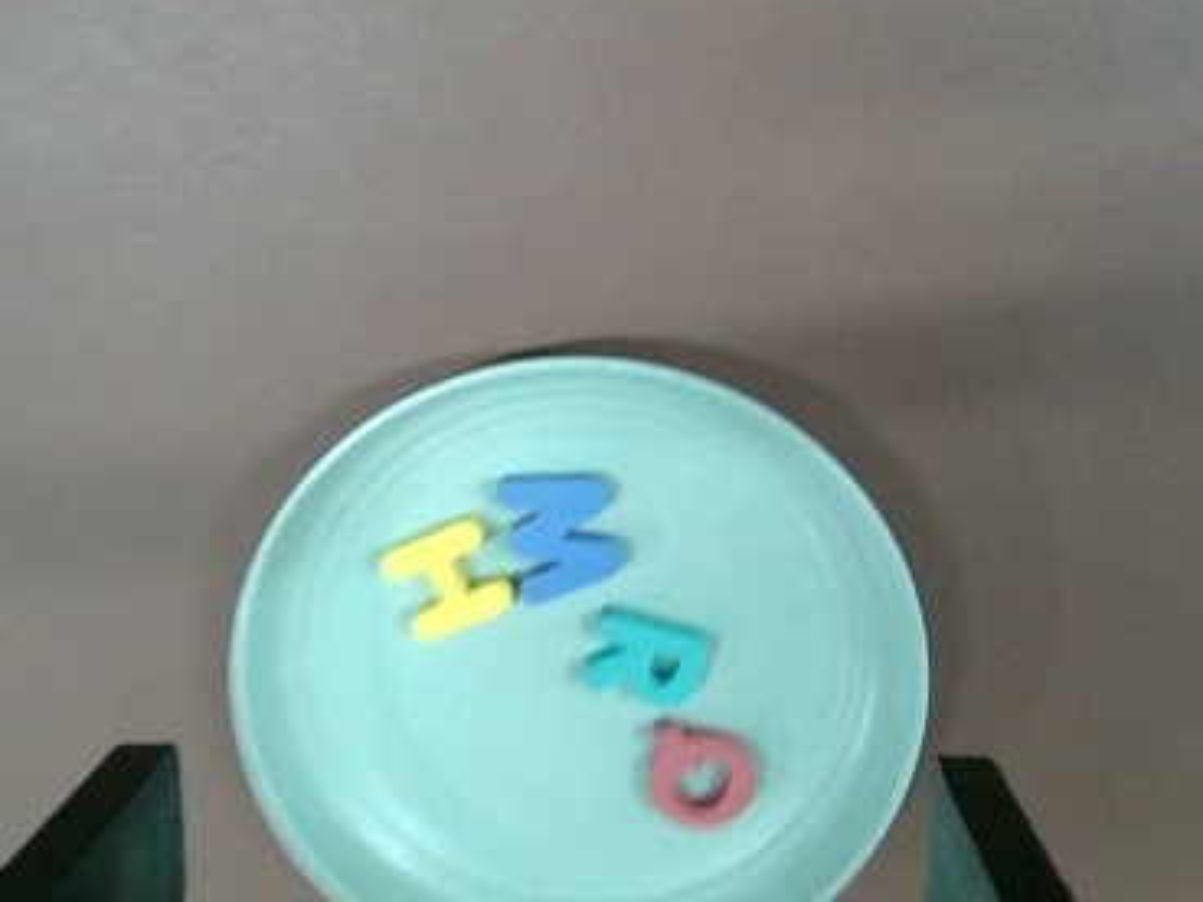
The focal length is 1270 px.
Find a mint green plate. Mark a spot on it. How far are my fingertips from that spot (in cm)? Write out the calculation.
Where the fingertips would meet: at (558, 819), depth ≈ 16.4 cm
Mint green plate: at (449, 782), depth ≈ 39.3 cm
Forward = object depth − fingertip depth = 39.3 − 16.4 = 22.9 cm
Right of the fingertips ≈ -4.8 cm
Down from the fingertips ≈ 7.5 cm
Total distance = √(forward² + right² + down²) = √(22.9² + (-4.8)² + 7.5²) = 24.6 cm
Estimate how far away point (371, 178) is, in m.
0.357
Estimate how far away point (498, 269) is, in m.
0.363
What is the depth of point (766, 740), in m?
0.388
